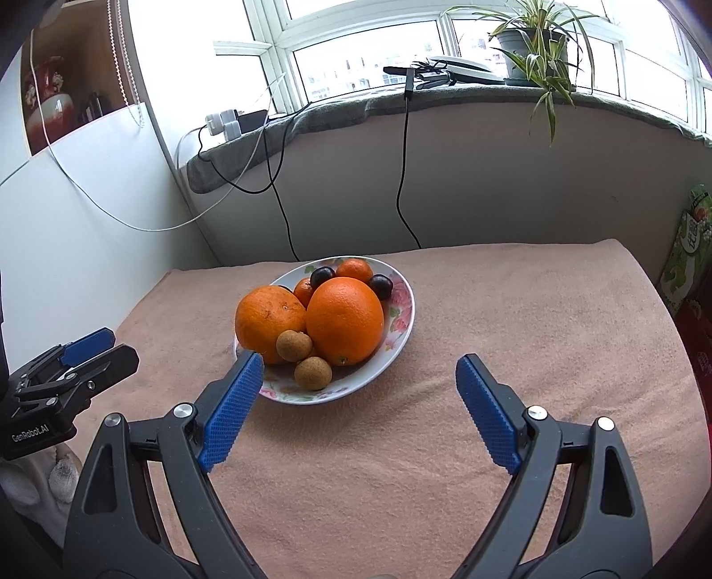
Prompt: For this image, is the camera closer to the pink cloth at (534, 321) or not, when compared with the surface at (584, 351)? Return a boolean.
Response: False

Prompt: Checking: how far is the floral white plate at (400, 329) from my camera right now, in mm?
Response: It's roughly 220 millimeters from the lens.

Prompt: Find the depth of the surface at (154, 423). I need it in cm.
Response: Around 6.0 centimeters.

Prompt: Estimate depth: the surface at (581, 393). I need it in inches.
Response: The surface at (581, 393) sits about 5.9 inches away.

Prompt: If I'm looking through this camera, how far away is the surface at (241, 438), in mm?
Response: Roughly 194 millimeters from the viewpoint.

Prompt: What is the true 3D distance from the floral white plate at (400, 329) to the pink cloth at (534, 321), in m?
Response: They're about 0.130 meters apart.

